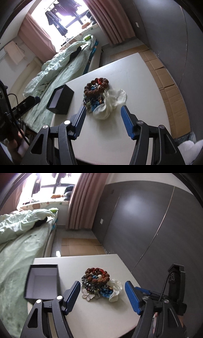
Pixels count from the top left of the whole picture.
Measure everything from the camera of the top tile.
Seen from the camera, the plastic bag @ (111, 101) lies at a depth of 197 mm.
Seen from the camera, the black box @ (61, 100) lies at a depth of 261 mm.
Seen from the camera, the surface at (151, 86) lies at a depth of 168 mm.
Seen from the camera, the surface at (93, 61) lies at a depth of 947 mm.
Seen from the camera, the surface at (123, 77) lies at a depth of 238 mm.
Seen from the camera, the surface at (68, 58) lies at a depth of 736 mm.
